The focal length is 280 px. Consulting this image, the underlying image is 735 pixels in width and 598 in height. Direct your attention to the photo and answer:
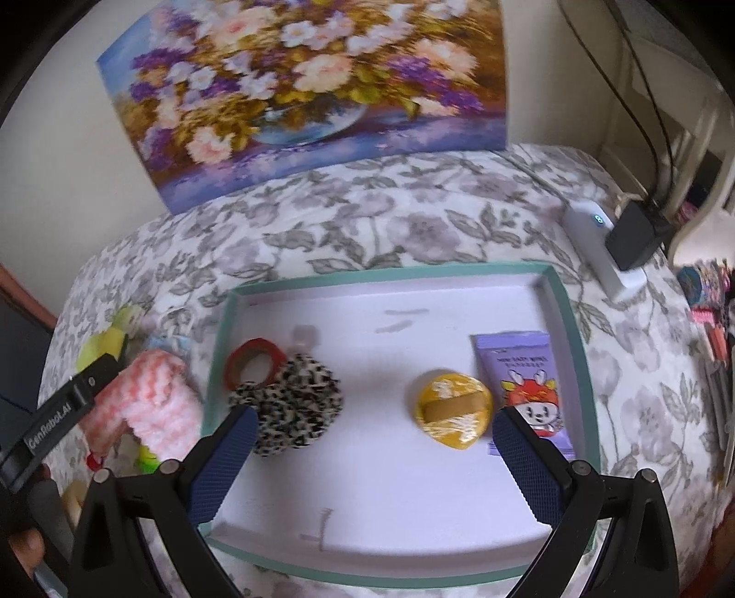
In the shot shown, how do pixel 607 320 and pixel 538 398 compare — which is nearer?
pixel 538 398

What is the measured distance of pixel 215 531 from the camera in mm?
169

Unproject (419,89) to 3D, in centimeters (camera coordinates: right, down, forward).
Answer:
(6.0, -30.4, 27.1)

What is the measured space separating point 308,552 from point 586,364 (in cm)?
24.9

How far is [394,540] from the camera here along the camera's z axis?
0.513 feet

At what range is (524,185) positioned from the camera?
0.957 feet

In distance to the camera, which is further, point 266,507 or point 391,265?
point 391,265

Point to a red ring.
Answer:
(252, 363)

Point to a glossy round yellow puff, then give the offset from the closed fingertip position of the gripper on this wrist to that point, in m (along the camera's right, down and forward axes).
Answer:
(453, 409), offset (0.052, 0.020, 0.047)

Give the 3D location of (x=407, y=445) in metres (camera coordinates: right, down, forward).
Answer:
(0.025, 0.086, 0.188)

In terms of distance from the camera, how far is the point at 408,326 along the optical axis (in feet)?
0.752

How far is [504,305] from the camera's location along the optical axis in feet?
0.732

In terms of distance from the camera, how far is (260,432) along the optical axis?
17.0cm

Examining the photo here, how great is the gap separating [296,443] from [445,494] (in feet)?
0.362

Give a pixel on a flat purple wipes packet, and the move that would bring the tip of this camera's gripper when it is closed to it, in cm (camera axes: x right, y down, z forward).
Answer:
[524,382], offset (10.2, 0.3, 4.1)

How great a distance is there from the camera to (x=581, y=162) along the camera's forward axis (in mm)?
310

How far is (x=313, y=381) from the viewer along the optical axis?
0.607 ft

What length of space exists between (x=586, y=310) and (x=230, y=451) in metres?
0.286

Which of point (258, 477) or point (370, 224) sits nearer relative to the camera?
point (258, 477)

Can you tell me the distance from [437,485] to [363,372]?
0.102 meters

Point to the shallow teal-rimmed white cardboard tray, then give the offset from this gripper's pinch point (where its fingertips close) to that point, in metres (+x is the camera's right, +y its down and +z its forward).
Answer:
(391,275), offset (0.014, -0.076, 0.101)

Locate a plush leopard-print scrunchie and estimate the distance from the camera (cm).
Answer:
[294, 409], 18.6 cm
